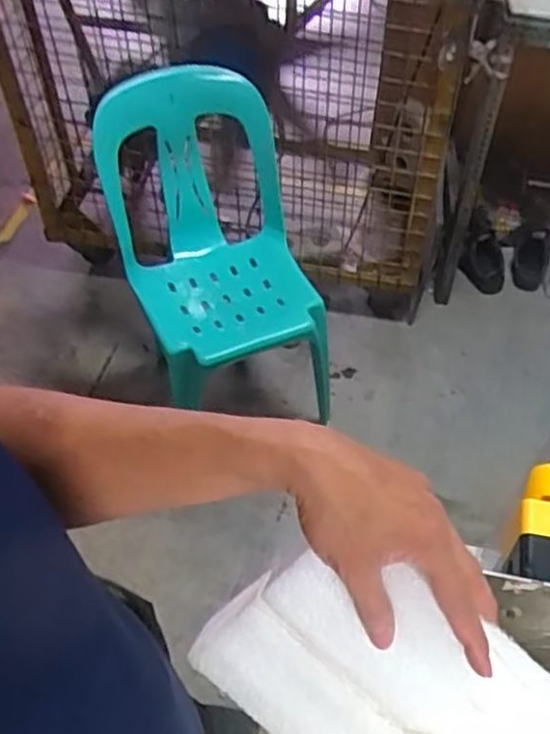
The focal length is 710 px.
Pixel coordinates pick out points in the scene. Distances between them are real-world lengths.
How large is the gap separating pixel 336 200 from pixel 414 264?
0.361m

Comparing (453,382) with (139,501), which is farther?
(453,382)

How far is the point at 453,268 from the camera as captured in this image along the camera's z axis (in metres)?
2.271

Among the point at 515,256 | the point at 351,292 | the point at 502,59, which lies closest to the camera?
the point at 502,59

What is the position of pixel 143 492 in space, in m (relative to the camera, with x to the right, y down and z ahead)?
(-0.086, 0.083, 0.475)

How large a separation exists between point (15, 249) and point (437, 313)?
138.2cm

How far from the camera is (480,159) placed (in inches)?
86.46

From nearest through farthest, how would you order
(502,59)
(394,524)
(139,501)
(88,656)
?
(88,656)
(394,524)
(139,501)
(502,59)

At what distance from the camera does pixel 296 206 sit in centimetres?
216.3

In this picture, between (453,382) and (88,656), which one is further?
(453,382)

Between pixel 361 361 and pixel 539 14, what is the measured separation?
3.185 ft

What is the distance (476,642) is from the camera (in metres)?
0.433

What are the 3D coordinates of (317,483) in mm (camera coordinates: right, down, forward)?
(27, 71, 431)

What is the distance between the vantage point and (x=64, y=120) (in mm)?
2055

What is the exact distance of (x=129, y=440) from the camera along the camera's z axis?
0.465m

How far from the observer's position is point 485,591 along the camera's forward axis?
1.538ft

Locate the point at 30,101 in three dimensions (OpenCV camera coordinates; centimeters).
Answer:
(-64.0, -69.5, 199.4)

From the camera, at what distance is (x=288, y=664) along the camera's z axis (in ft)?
1.678

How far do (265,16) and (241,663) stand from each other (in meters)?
1.653

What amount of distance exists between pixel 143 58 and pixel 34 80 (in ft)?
1.080

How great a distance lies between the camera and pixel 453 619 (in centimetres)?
43.0

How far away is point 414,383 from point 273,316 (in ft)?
1.716

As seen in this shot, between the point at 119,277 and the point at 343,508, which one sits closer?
the point at 343,508
